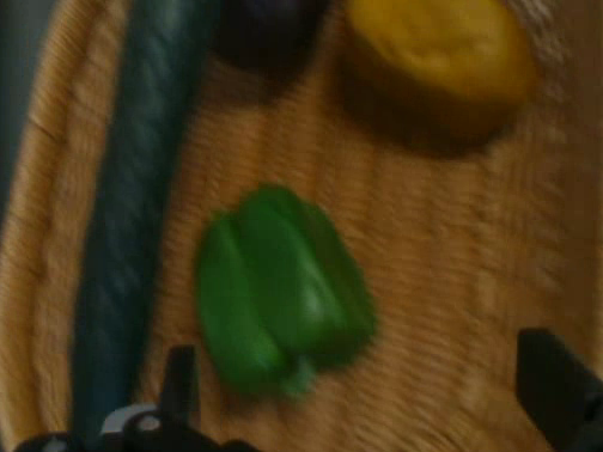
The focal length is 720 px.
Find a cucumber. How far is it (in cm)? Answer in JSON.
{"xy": [135, 193], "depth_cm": 29.2}
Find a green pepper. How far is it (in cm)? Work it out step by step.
Position in the image: (281, 291)
Opposite edges: (225, 211), (317, 371)
Size in the image = sqrt((317 - 225)^2 + (371 - 211)^2) = 185 px
True size: about 8.4 cm
Distance from the camera = focal length * true size / size in the image = 720 * 8.4 / 185 = 32.7 cm
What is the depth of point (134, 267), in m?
0.29
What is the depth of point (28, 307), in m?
0.36
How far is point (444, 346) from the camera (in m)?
0.32
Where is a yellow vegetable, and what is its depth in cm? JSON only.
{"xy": [443, 49], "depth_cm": 30.5}
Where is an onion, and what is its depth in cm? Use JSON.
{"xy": [274, 6], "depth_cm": 34.0}
